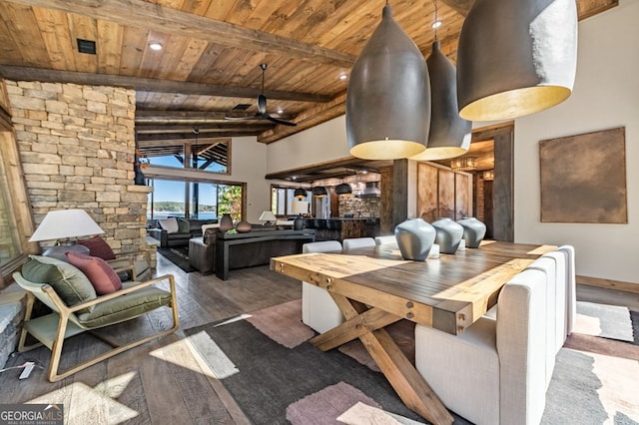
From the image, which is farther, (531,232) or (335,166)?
(335,166)

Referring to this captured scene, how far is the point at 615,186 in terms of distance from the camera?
337 centimetres

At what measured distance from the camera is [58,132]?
12.8 ft

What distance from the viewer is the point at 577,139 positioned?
3627mm

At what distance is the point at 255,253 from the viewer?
17.0ft

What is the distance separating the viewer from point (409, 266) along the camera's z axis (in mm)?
1809

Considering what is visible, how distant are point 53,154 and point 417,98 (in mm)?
4954

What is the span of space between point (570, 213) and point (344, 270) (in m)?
3.86

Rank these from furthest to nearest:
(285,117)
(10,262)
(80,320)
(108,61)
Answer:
1. (285,117)
2. (108,61)
3. (10,262)
4. (80,320)

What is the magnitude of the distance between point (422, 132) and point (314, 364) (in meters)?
1.75

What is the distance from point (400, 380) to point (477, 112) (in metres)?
1.75

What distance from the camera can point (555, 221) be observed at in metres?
3.83

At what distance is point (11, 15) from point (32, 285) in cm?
304

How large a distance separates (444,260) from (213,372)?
1.84 meters

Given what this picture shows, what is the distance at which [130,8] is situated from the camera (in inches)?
109

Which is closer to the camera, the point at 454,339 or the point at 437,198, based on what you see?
the point at 454,339

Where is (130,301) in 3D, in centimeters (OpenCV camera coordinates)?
(-154, 73, 219)

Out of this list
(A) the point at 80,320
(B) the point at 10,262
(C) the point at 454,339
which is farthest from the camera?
(B) the point at 10,262

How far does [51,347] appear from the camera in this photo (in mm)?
1829

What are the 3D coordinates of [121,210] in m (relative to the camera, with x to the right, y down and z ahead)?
(-3.24, -0.04, 4.39)

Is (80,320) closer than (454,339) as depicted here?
No

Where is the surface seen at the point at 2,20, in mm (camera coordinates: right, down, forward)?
(-3365, -2040, 2855)

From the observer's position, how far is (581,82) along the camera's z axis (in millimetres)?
3584
